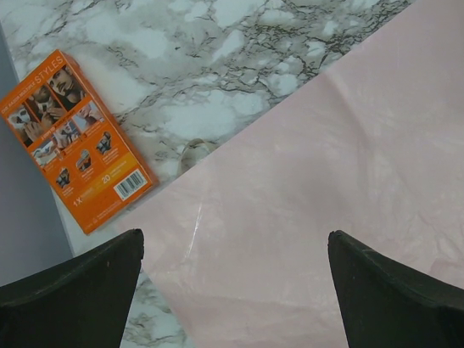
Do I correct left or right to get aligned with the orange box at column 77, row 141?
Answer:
Left.
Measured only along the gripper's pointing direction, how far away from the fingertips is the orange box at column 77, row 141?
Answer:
The orange box at column 77, row 141: 19 centimeters.
